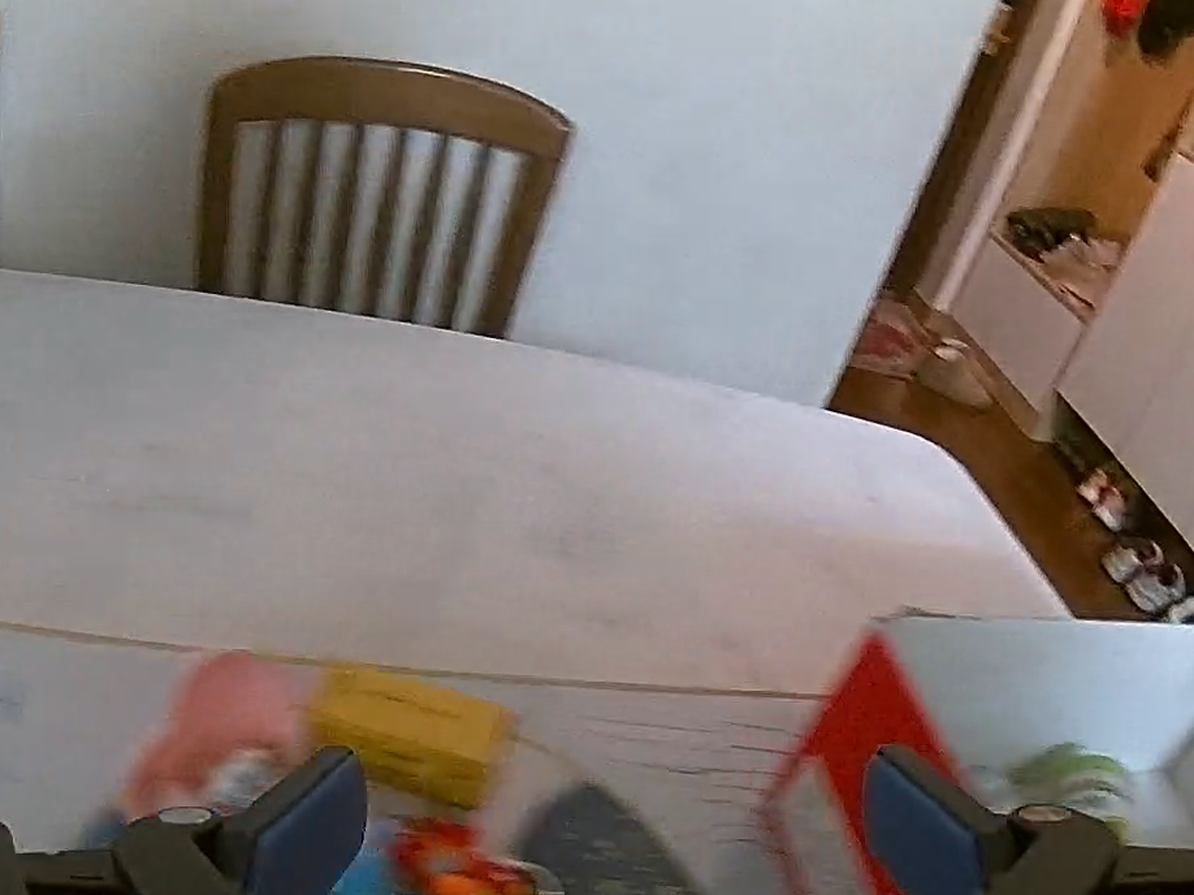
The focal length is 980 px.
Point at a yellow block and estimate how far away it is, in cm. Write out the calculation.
Location: (420, 739)
Edge pixels: (310, 704), (496, 761)
Size in the image = sqrt((496 - 310)^2 + (761 - 704)^2) = 195 px
Actual size ≈ 7.3 cm
Depth = focal length * actual size / size in the image = 980 * 7.3 / 195 = 36.7 cm
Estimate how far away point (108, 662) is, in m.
0.37
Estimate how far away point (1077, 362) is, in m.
2.55
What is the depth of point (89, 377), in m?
0.50
